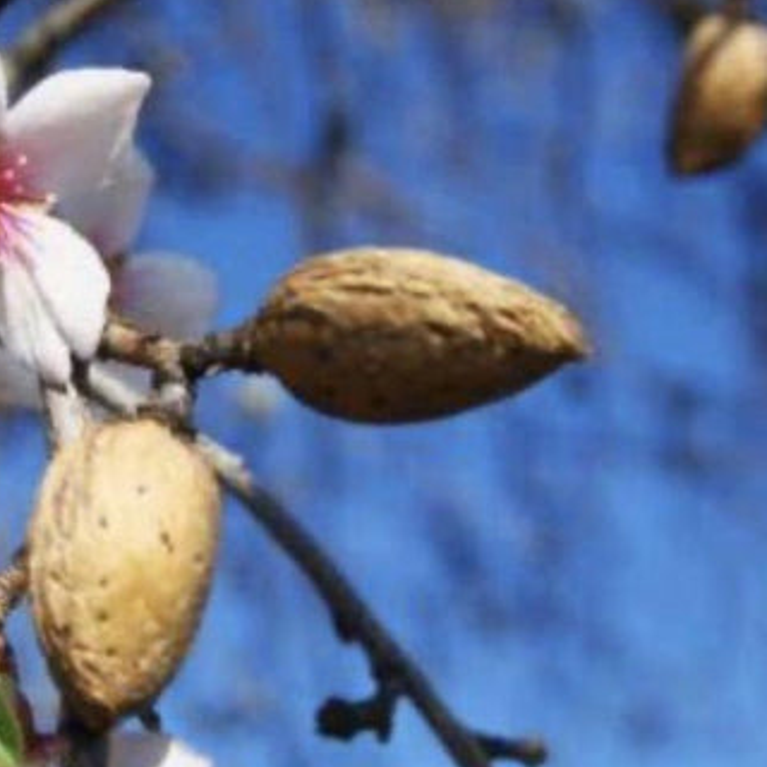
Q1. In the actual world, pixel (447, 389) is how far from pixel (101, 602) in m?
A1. 0.043 metres

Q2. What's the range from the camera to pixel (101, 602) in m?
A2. 0.357 metres

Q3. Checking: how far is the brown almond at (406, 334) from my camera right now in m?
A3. 0.377 metres

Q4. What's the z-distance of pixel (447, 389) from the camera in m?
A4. 0.376 metres

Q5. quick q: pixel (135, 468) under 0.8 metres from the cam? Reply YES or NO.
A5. YES

